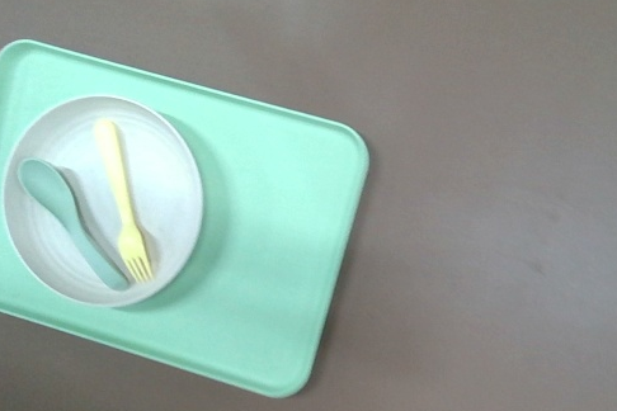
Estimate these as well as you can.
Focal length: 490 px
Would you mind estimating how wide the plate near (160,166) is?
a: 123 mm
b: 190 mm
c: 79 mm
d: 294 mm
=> b
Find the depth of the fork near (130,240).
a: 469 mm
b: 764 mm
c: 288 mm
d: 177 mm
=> a
